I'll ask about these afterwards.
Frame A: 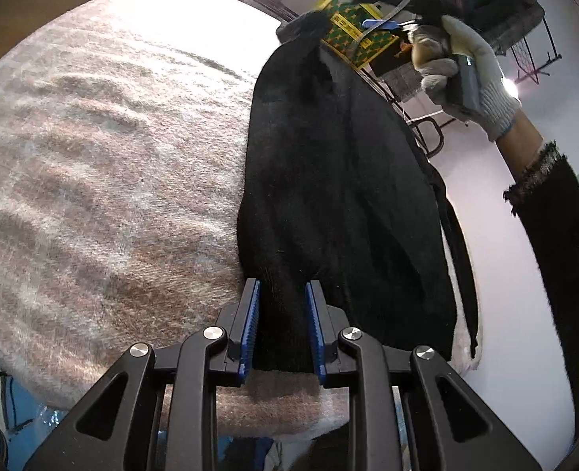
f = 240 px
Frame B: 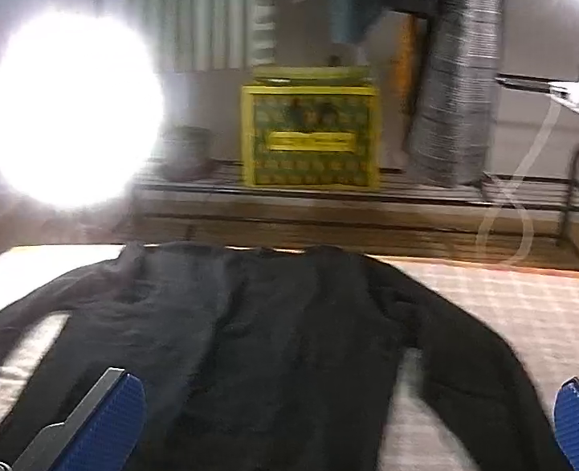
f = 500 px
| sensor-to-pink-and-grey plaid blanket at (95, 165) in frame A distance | 111mm |
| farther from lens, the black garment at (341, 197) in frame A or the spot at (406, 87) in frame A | The spot at (406, 87) in frame A |
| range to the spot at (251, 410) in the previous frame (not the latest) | 116mm |
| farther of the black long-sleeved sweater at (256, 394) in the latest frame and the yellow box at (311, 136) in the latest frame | The yellow box |
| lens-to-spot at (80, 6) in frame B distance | 1190mm |
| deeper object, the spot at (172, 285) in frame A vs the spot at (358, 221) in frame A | The spot at (358, 221) in frame A |
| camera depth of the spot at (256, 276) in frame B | 663mm |
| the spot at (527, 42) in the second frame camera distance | 1120mm |
